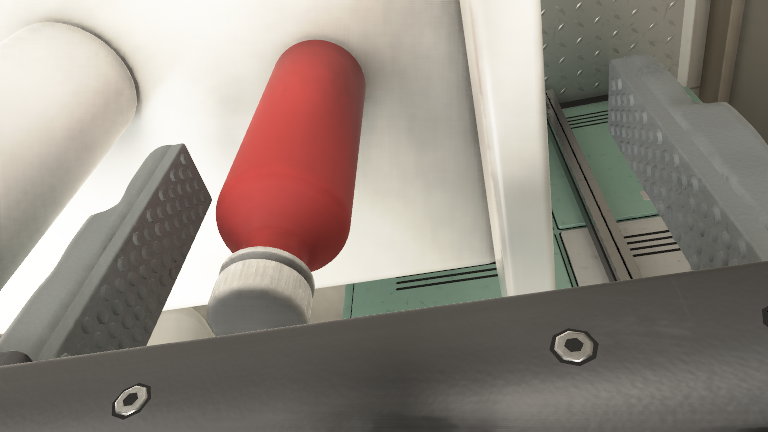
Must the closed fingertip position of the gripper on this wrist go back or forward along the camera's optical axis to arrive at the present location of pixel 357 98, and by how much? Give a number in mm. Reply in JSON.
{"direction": "forward", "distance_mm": 21}

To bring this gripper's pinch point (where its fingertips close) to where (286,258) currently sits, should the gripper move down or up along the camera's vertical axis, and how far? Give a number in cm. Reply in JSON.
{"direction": "down", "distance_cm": 3.0}

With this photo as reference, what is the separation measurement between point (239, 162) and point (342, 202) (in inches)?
1.03

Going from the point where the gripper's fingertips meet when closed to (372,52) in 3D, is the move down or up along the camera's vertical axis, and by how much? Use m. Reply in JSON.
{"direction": "up", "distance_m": 0.033}

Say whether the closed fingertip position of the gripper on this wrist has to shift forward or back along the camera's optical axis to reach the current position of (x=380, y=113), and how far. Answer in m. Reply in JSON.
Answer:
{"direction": "forward", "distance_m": 0.052}

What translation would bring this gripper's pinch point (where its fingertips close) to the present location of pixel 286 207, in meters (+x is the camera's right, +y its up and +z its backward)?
(-0.023, -0.020, 0.029)

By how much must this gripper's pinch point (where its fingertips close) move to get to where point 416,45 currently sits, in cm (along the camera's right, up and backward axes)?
(0.9, 3.5, -3.7)

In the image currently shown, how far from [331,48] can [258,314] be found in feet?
0.338

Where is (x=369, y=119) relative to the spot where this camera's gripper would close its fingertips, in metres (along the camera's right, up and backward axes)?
(-0.008, 0.014, -0.054)

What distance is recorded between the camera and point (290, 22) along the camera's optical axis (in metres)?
0.184

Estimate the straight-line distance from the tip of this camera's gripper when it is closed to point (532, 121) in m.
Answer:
0.037

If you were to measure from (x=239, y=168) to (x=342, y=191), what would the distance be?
0.079 ft

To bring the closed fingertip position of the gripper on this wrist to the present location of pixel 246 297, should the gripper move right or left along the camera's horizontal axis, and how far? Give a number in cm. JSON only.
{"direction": "left", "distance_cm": 2.8}

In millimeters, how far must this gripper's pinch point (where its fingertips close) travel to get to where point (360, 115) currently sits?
24

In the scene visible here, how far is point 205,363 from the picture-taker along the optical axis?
0.068m

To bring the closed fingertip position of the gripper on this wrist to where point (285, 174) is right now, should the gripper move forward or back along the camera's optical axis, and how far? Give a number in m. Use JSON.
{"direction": "back", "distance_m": 0.027}

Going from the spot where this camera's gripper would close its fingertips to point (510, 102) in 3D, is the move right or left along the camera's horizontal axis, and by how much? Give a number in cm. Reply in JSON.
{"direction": "right", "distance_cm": 2.8}

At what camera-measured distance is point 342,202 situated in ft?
0.427

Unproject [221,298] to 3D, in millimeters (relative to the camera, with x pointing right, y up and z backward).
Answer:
(-30, -15, -106)

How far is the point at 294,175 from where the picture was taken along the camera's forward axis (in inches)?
4.89
